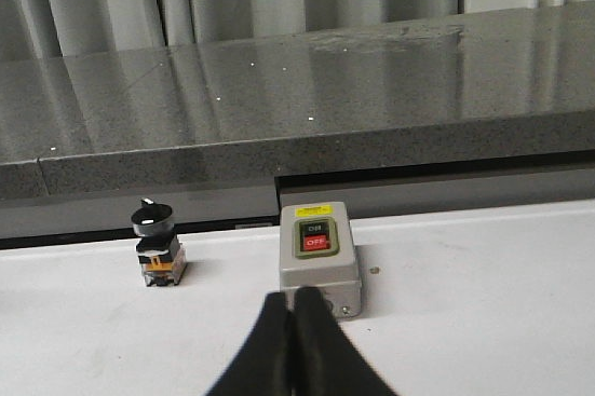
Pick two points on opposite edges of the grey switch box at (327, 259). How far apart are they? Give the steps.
True size ≈ 5.6 cm
Endpoints: (280, 259), (356, 259)
Apparent size = 356 − 280 = 76 px
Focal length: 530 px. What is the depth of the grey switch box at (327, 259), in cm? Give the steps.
Depth = focal length × true size ÷ apparent size = 530 × 5.6 ÷ 76 = 39.1 cm
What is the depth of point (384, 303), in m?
0.409
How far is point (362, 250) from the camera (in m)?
0.481
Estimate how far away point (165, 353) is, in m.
0.387
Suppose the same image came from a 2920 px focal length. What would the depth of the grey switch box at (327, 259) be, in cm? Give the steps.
Depth = focal length × true size ÷ apparent size = 2920 × 5.6 ÷ 76 = 215.2 cm
